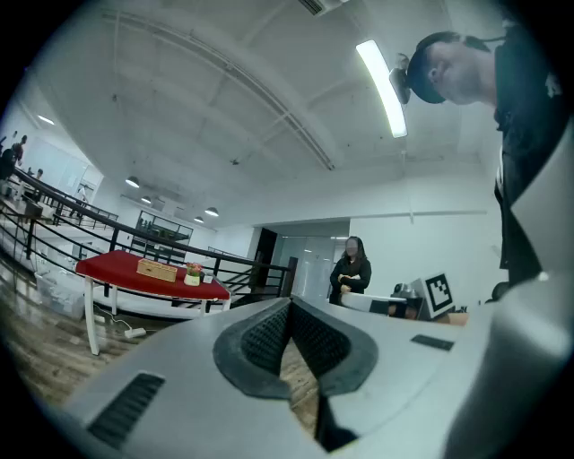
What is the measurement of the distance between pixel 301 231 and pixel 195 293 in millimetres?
4643

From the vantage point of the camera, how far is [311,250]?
530.1 centimetres

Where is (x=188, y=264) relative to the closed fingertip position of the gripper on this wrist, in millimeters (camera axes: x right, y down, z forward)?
(-861, 245, 881)

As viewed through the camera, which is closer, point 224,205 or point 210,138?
point 210,138

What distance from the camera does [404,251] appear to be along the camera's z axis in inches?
67.11

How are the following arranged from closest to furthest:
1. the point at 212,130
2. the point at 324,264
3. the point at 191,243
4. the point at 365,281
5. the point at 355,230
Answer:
1. the point at 365,281
2. the point at 355,230
3. the point at 212,130
4. the point at 324,264
5. the point at 191,243

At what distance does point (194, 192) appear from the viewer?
605.6 cm

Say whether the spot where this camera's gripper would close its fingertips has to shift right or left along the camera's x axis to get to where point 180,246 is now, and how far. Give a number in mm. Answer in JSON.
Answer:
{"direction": "left", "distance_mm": 1424}

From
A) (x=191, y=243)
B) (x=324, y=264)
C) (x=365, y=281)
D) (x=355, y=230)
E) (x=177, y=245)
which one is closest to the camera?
(x=365, y=281)

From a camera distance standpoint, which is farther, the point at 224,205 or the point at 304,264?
the point at 224,205

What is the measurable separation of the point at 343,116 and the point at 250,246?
16.102 feet

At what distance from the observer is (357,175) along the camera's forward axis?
103.89 inches

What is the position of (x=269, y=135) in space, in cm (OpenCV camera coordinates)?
(-42.7, -217.5, 272.2)

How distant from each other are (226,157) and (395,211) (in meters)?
4.565

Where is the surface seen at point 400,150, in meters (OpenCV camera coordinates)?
(2.197, -1.572, 1.958)

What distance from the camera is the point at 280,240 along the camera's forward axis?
6329mm

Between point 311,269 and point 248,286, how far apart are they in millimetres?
2398

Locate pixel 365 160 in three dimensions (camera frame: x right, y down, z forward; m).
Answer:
(1.686, -1.516, 2.525)

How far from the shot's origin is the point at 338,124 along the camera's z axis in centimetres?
198.1

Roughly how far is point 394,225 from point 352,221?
0.746 meters

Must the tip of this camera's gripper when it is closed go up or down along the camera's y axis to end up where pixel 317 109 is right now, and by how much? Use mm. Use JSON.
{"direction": "up", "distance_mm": 2101}

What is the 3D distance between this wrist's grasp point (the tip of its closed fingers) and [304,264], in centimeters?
540.2

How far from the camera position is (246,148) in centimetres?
321.5

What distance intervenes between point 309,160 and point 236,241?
4541 mm

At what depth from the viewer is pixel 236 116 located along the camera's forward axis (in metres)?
2.304

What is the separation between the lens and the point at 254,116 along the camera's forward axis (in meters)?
2.297

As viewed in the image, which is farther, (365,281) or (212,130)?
(212,130)
